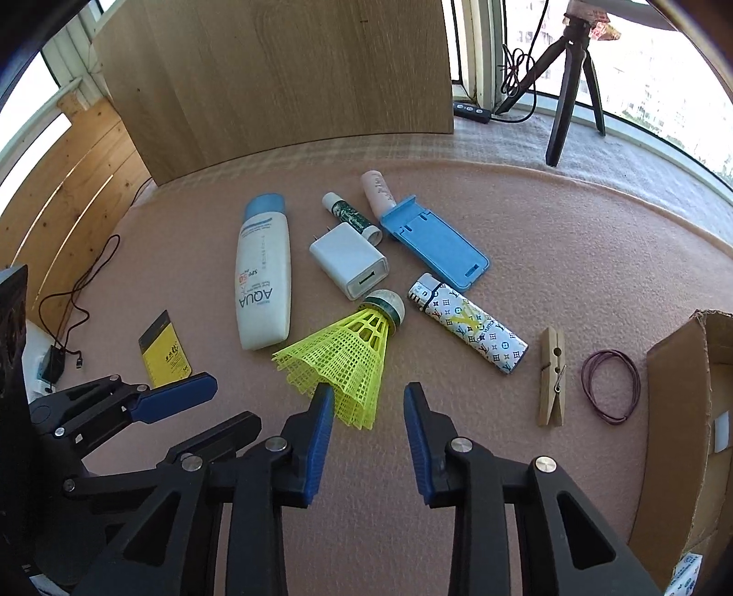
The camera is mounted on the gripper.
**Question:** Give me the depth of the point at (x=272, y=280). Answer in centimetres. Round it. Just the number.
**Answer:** 19

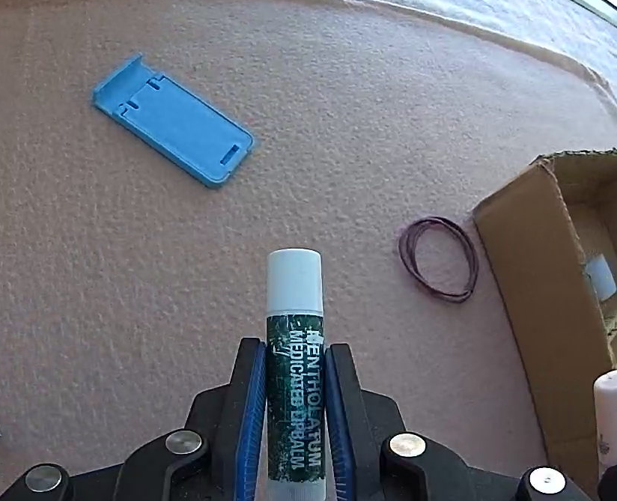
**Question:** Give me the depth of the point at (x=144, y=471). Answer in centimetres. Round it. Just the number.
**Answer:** 7

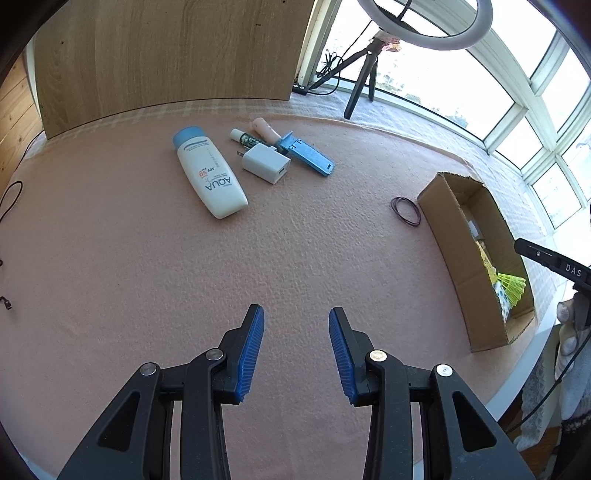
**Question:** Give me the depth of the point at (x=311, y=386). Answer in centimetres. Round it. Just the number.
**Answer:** 17

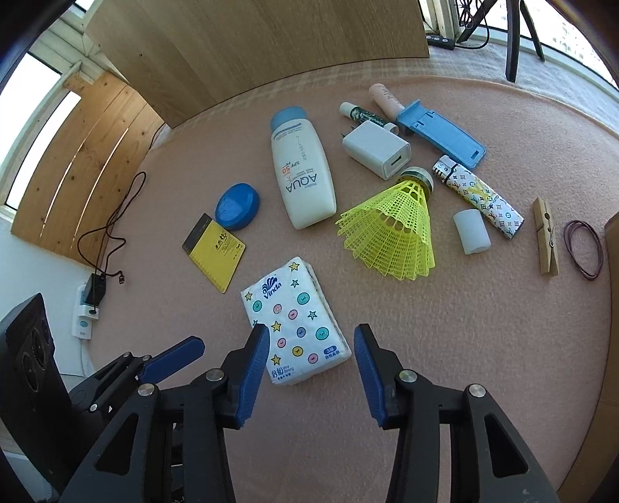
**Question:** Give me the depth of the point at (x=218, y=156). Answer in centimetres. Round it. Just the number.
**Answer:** 28

